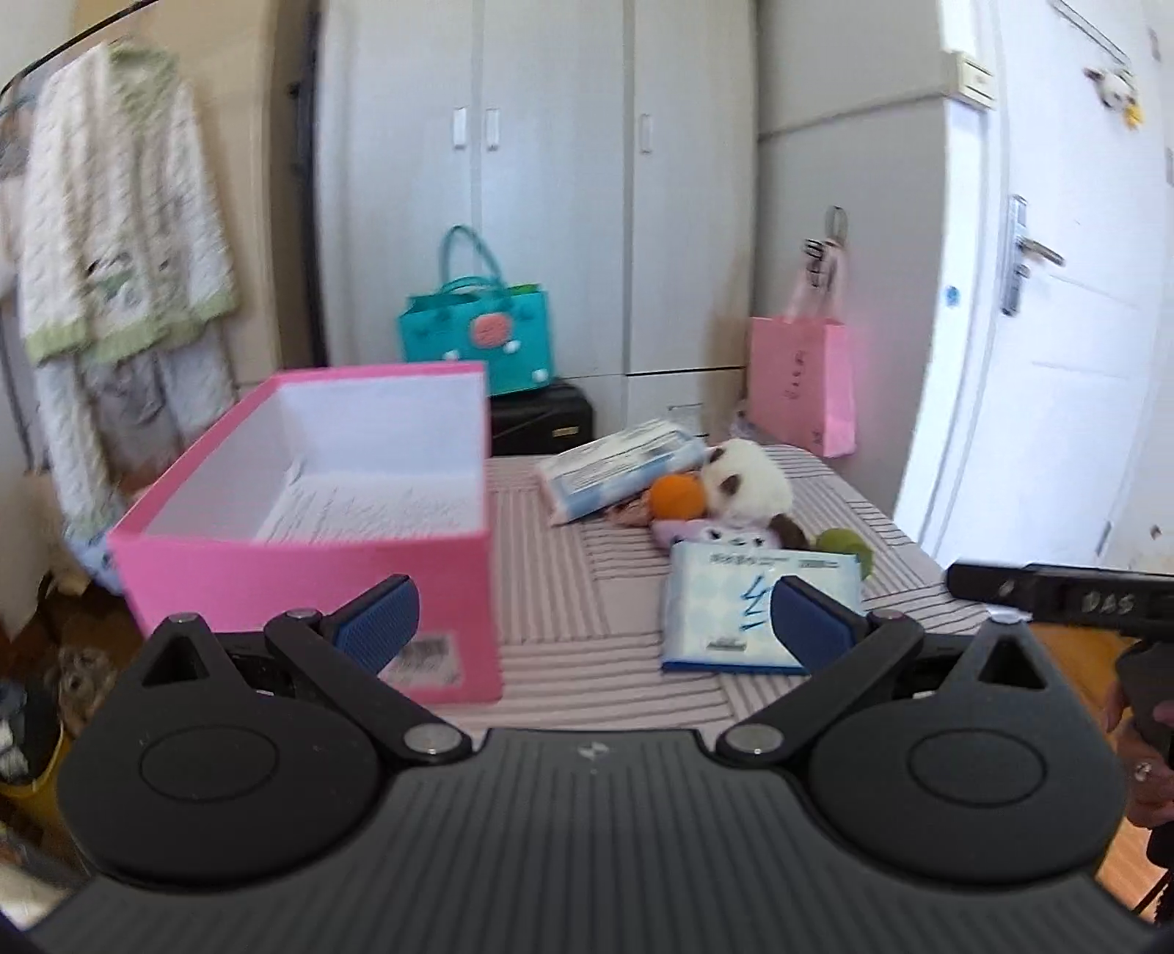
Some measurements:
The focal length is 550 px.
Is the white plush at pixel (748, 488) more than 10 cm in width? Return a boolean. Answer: False
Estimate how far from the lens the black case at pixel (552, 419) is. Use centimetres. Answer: 110.3 cm.
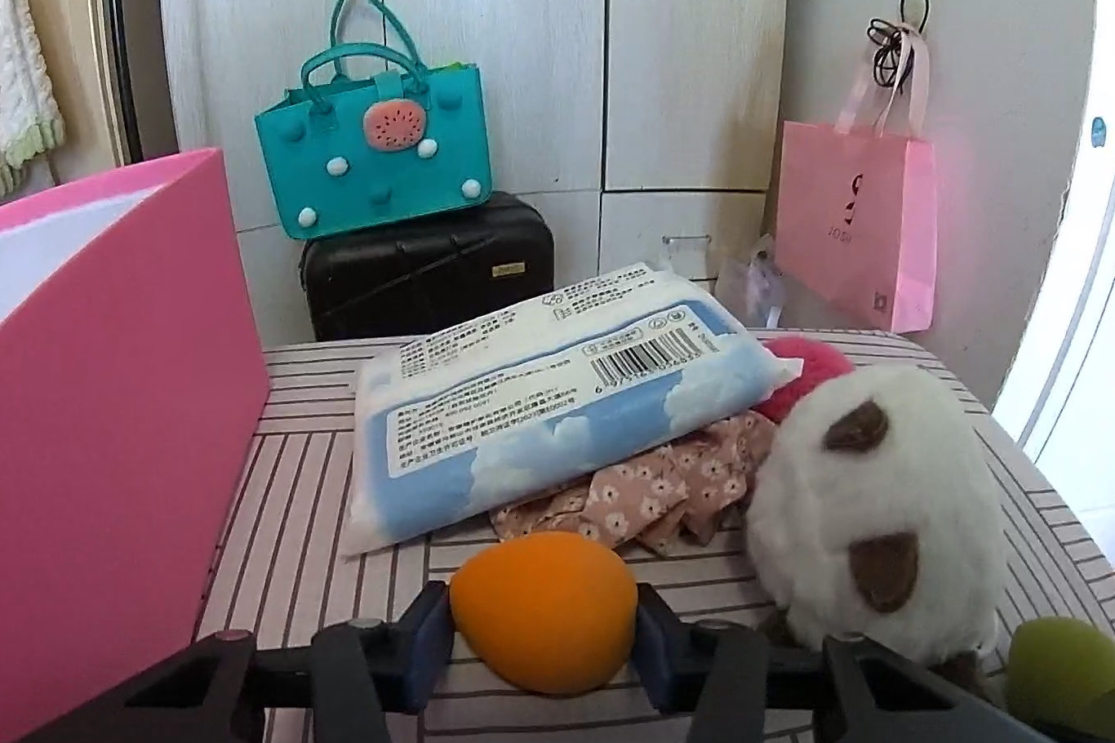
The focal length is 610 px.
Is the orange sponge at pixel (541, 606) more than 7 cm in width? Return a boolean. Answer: False
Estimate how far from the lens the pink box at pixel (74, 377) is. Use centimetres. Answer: 10.4 cm.
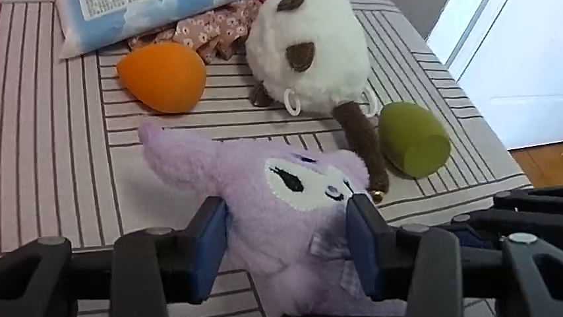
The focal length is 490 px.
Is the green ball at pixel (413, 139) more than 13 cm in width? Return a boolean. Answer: False
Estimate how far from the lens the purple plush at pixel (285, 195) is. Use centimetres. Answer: 16.2 cm.
